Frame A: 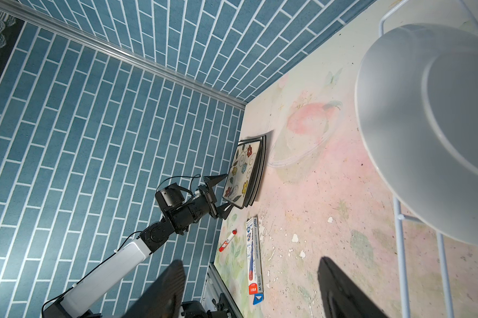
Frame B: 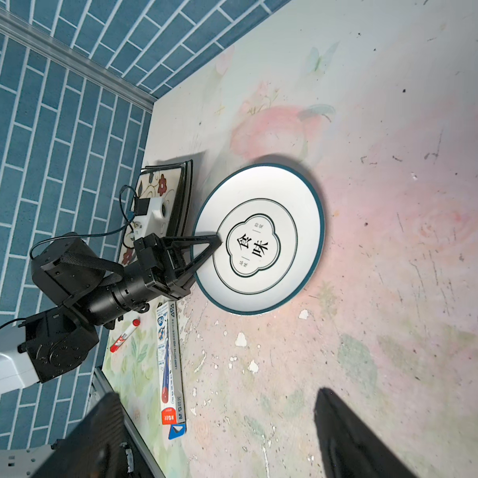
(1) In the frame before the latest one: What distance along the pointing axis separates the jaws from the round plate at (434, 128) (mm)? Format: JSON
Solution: {"value_mm": 60}
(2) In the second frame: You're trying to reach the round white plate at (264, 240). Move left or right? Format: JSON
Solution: {"value": "right"}
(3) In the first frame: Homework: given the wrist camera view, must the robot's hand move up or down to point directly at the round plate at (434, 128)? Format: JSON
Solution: {"value": "up"}
